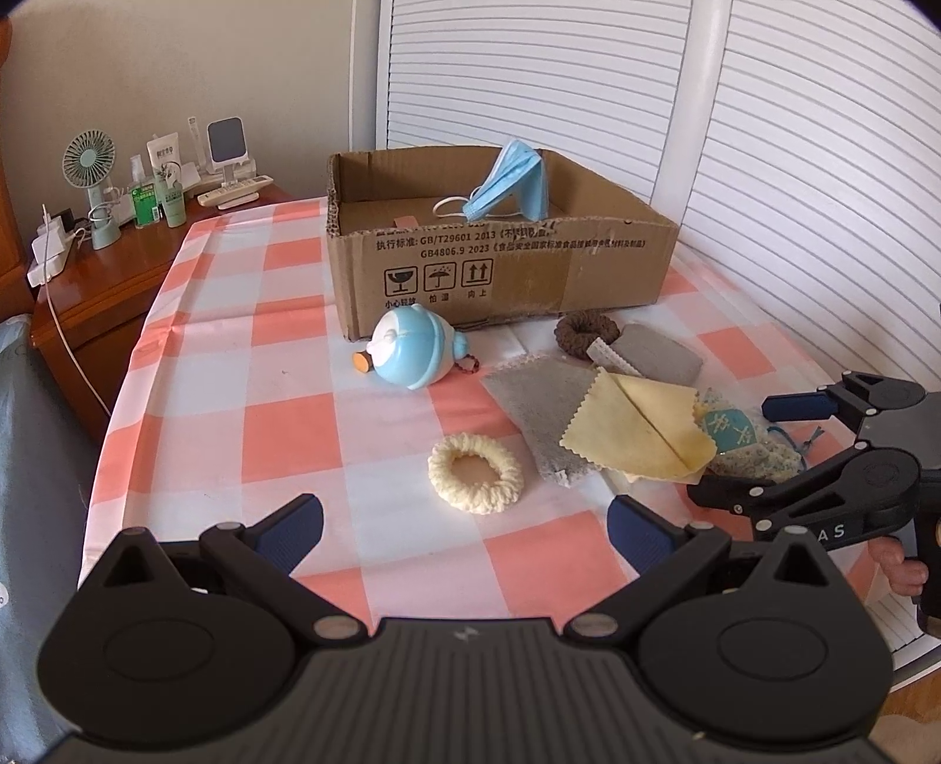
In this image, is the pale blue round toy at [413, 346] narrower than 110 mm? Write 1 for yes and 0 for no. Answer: 1
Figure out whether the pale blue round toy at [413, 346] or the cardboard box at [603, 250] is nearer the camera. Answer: The pale blue round toy.
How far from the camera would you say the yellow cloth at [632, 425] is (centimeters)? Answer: Approximately 21 cm.
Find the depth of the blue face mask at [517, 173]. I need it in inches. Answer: Approximately 14 in.
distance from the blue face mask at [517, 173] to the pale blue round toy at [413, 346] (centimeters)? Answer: Approximately 22 cm.
